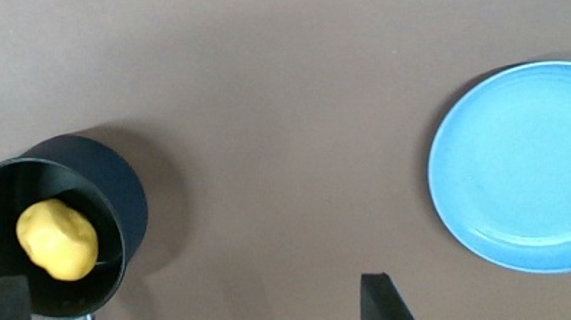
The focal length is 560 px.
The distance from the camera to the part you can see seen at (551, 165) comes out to 500 millimetres.
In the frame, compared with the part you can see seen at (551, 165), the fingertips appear lower.
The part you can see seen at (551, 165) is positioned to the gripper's right.
